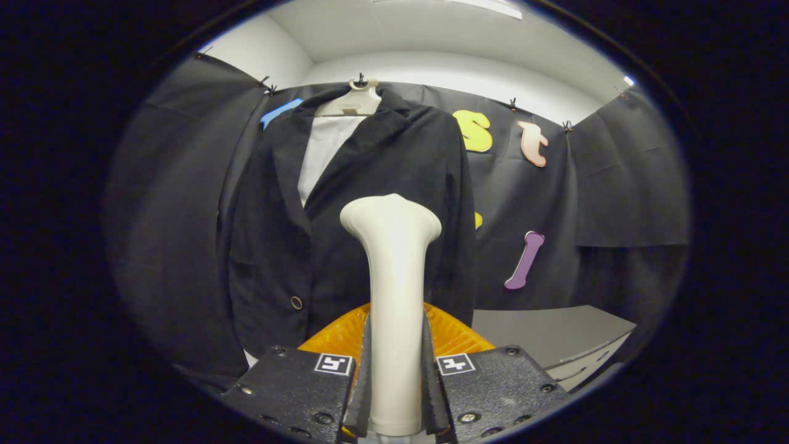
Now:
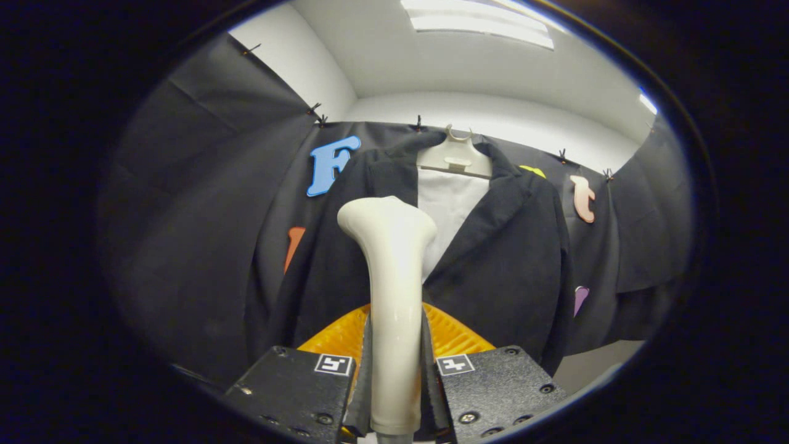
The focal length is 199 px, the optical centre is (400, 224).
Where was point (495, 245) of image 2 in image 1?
[360, 167]
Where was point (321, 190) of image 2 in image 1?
hidden
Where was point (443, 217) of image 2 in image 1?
[325, 151]
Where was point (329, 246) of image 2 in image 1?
[247, 187]
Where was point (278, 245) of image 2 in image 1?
hidden
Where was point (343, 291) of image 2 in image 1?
[253, 218]
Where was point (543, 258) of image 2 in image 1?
[418, 179]
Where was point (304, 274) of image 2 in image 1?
[234, 212]
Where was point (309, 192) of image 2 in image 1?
hidden
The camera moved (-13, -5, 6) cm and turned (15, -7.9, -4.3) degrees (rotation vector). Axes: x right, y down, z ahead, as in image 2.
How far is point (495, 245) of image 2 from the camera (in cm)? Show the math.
In image 1: (360, 167)
Lens distortion: too large to triangulate
Depth by eye ≈ 22.5 cm
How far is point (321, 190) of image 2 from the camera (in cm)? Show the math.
In image 1: hidden, so can't triangulate
Depth by eye ≈ 78.7 cm
